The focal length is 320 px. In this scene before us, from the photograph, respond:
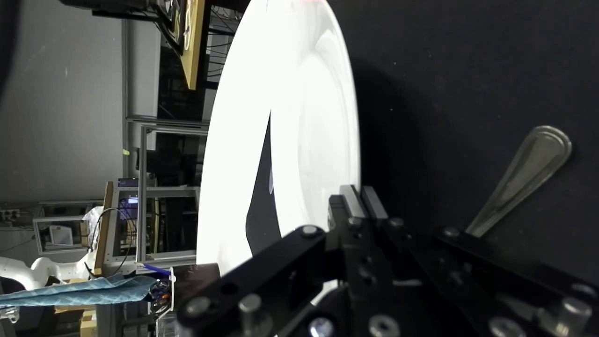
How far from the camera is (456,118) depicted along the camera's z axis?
177 millimetres

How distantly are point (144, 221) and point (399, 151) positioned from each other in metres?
1.714

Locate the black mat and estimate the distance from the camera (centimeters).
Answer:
(468, 70), 17.0 centimeters

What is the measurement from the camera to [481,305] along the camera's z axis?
0.077m

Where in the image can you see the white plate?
(322, 127)

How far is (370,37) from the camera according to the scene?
24.5cm

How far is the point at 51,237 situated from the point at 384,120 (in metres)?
4.956

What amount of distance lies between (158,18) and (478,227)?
5.255 ft

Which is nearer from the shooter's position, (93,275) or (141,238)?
(141,238)

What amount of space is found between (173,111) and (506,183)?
4.427 metres

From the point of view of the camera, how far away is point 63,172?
388.5cm

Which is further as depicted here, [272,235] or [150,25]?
[150,25]

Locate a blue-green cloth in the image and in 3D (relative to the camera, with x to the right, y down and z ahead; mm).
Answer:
(79, 292), at (-950, 550, 1416)

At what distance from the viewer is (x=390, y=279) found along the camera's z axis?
0.288 feet

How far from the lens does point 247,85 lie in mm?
524

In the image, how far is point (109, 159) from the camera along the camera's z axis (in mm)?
4011

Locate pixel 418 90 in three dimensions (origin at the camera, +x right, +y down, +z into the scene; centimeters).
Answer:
(7.8, -4.9, 20.1)

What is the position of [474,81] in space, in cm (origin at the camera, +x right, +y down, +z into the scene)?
(9.4, -4.5, 16.8)

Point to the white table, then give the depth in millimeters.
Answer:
(230, 164), 643 millimeters

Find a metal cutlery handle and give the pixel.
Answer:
(518,178)

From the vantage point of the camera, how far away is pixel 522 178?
144mm
